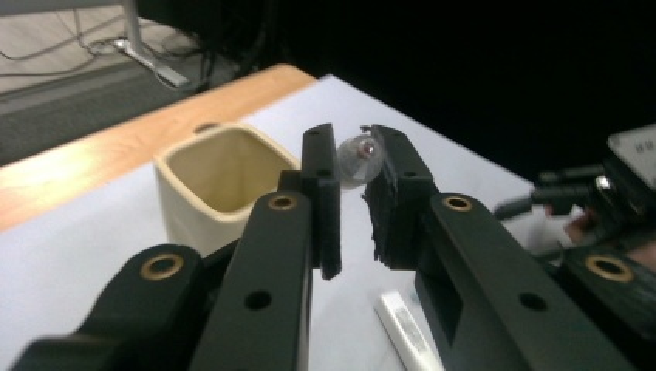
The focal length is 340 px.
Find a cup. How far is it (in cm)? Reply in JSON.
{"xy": [220, 181], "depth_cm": 28.0}
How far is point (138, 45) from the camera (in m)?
1.611
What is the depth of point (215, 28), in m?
1.488
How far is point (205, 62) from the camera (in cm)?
177.7
